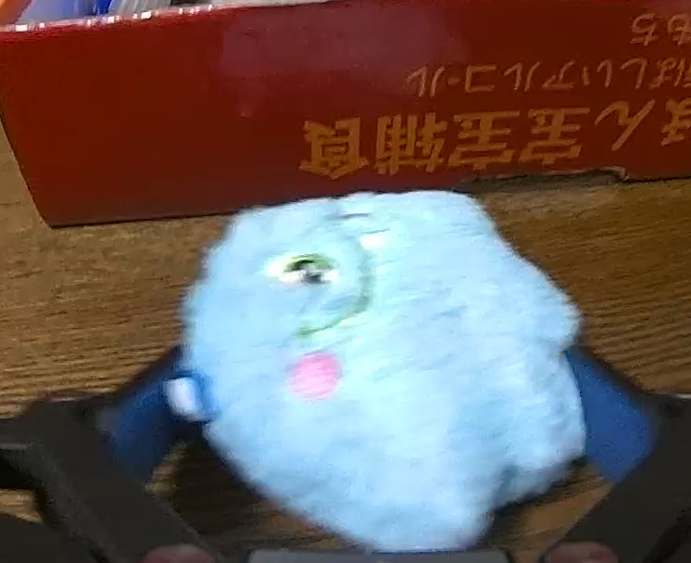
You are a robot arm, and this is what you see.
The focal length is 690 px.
[request] Guess how far the red box near column 461, row 100 is from the lens. [inches] Digits only.
[reply] 7.3
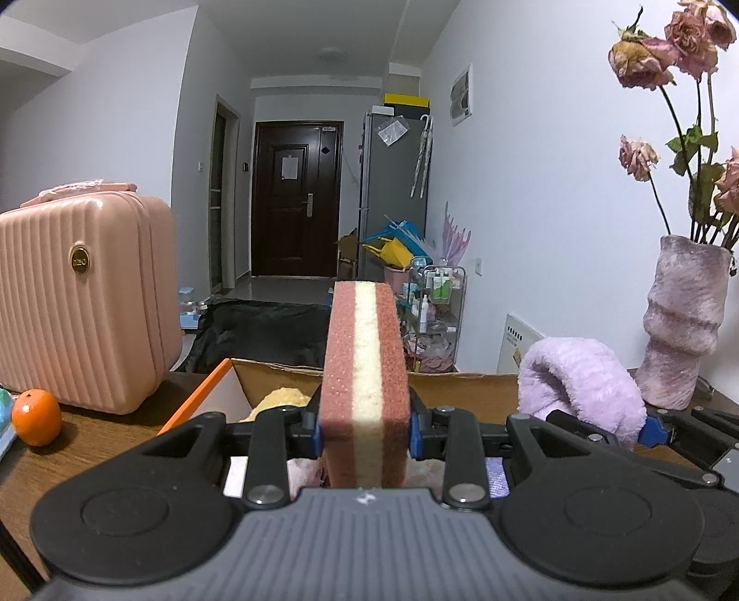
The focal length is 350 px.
[request] Guess how far the door near column 296, row 199 is from the lens. [inches] Digits only.
[reply] 171.4
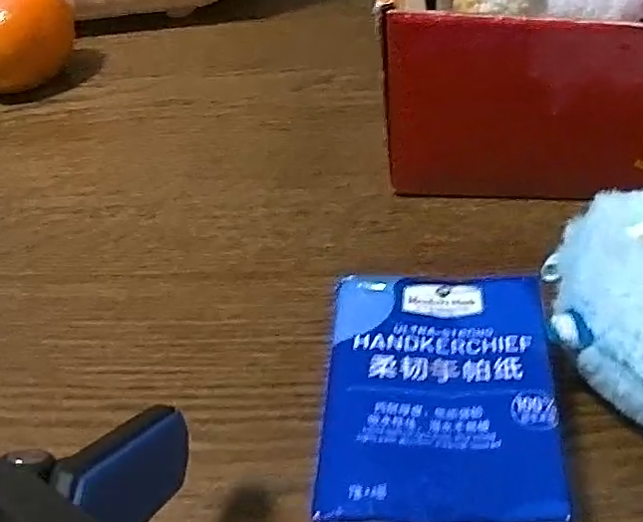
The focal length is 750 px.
[request] Guess how far the blue handkerchief pack near column 444, row 411 is from the lens. [inches] Digits only.
[reply] 6.2
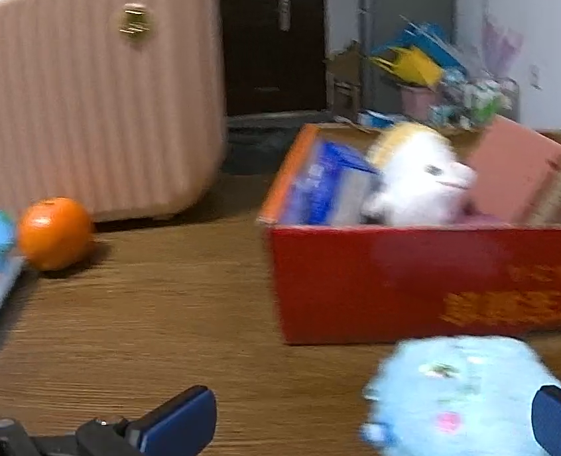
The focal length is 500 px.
[request] Guess how far the red cardboard box near column 511, row 283 is from the lens. [inches] Digits only.
[reply] 8.9
